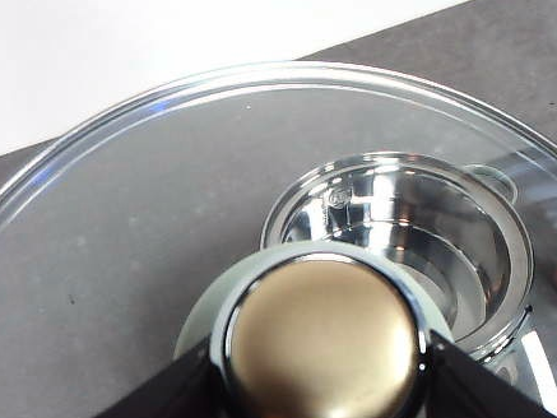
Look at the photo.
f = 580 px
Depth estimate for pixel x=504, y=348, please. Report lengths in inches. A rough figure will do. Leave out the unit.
18
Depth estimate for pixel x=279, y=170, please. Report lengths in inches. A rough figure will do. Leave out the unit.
30
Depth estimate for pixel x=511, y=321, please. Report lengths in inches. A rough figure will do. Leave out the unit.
18
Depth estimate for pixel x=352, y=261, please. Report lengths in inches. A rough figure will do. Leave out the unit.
5
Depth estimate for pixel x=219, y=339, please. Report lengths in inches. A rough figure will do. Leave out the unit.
5
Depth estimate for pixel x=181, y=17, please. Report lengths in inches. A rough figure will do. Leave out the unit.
32
